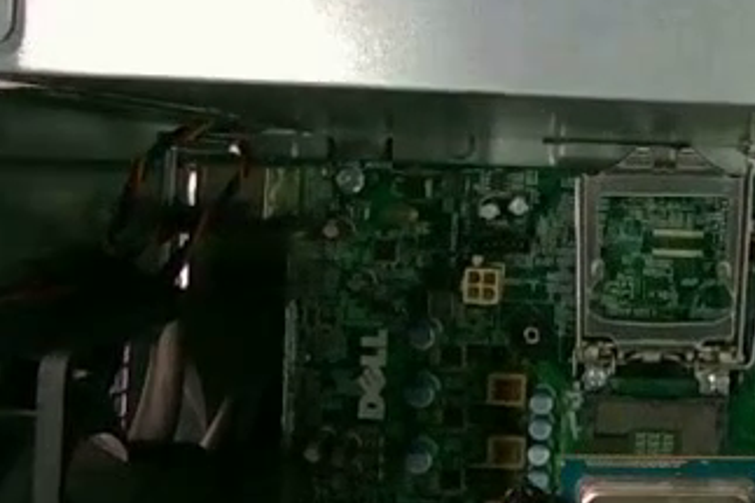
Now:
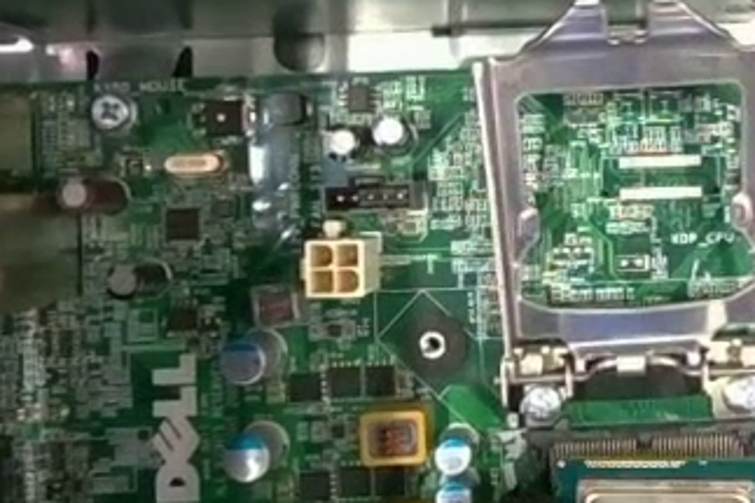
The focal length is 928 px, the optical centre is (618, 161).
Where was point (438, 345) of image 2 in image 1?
[534, 335]
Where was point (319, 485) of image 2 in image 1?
[456, 415]
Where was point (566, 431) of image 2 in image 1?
[608, 395]
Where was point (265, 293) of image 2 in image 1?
[435, 296]
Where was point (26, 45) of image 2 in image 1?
[291, 131]
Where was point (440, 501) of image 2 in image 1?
[531, 429]
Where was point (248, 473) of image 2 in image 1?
[418, 402]
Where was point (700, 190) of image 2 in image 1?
[701, 253]
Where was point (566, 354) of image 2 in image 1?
[612, 347]
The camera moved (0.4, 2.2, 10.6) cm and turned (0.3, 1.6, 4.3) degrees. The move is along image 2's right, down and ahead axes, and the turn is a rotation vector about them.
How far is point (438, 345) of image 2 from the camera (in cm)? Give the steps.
Match in image 1: (534, 335)
Lens distortion: small
With the camera's turn undone = (534, 335) rotated by (-0.3, -1.6, -4.3) degrees = (521, 347)
Disparity in x = 521 - 438 = 83 px
Pixels from centre = 521 - 618 = -97 px
Depth = (focal length * move right - pixels from centre * move ahead) / disparity = (928 * 0.4 - (-97) * 10.6) / 83 = (371.2 - (-1028.2)) / 83 = 1399.4 / 83 = 16.9 cm
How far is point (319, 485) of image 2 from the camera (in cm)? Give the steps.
Match in image 1: (456, 415)
Lens distortion: small
With the camera's turn undone = (456, 415) rotated by (-0.3, -1.6, -4.3) degrees = (449, 434)
Disparity in x = 449 - 319 = 130 px
Pixels from centre = 449 - 618 = -169 px
Depth = (focal length * move right - pixels from centre * move ahead) / disparity = (928 * 0.4 - (-169) * 10.6) / 130 = (371.2 - (-1791.4)) / 130 = 2162.6 / 130 = 16.6 cm
